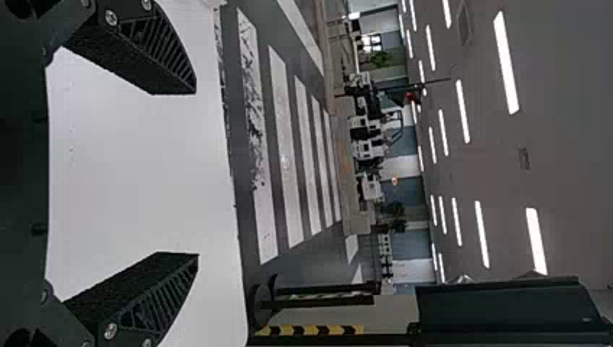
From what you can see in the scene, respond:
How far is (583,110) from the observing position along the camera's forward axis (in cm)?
253.2

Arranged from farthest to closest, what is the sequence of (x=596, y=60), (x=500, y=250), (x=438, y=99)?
(x=438, y=99), (x=500, y=250), (x=596, y=60)

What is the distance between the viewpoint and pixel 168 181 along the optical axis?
0.542 metres

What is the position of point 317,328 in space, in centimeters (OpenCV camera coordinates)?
(4.3, 114.9, 229.1)

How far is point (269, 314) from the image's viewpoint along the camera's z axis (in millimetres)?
2547

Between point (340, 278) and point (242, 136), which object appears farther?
point (340, 278)

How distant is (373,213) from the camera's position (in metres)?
8.586

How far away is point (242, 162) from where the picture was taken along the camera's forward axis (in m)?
2.504

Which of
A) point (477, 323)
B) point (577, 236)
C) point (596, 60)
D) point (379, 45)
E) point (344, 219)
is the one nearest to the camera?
point (477, 323)

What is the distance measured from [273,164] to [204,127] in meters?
2.498

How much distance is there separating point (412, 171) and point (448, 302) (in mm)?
12179

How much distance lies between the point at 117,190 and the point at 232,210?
0.305 m

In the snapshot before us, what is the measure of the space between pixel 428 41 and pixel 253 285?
8.404 m

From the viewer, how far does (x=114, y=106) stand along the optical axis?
1.493ft

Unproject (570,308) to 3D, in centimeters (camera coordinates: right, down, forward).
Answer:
(112.2, 59.2, 135.0)

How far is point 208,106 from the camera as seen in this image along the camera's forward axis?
702 mm

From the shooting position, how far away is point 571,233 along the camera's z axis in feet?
9.514

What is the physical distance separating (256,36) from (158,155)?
2940mm

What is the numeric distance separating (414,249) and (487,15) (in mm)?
10724

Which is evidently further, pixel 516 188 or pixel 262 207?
pixel 516 188

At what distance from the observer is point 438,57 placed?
7.629 metres

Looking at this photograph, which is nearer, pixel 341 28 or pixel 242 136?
pixel 242 136

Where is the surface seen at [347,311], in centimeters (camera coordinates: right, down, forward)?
(30.9, 119.1, 267.2)
